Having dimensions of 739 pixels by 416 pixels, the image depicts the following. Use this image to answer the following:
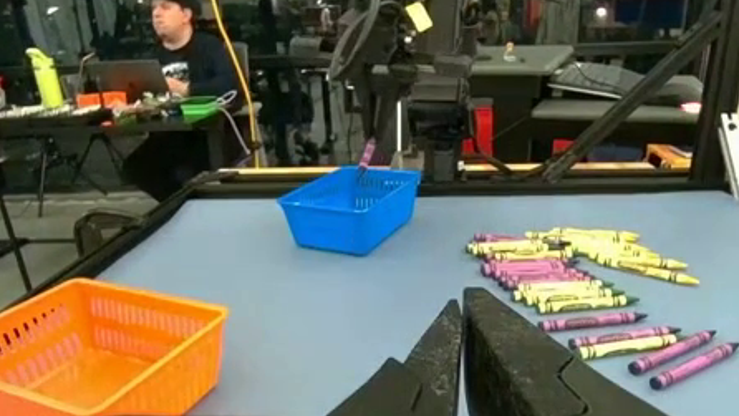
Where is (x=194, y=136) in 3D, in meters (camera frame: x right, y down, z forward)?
(-0.714, -0.291, 2.253)

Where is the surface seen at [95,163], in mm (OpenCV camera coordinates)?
(-1789, -290, 3608)

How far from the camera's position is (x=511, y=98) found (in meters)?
1.012

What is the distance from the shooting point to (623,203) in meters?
0.682

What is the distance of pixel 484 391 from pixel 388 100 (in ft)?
1.621

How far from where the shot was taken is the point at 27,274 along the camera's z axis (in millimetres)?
2434

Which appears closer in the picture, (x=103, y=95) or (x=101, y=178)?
(x=103, y=95)

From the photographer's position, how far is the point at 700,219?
61.8cm

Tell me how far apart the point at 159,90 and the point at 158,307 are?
2105mm

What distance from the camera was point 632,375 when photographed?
1.183 feet

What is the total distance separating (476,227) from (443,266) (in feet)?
0.364

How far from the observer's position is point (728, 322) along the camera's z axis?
1.359 feet

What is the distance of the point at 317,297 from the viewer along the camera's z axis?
495mm

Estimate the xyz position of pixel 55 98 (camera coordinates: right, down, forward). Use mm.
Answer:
(-1309, -456, 2316)

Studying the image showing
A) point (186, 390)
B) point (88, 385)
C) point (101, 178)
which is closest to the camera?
point (186, 390)

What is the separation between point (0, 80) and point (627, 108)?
113.35 inches

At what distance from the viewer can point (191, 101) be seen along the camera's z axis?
2177 mm

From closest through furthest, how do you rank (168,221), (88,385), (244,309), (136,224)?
(88,385) < (244,309) < (136,224) < (168,221)

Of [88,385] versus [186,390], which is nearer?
[186,390]

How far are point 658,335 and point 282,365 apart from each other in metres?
0.286

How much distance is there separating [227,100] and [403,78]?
1830 mm

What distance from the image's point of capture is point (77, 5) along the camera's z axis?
3454 millimetres

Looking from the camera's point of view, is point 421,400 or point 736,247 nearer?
point 421,400
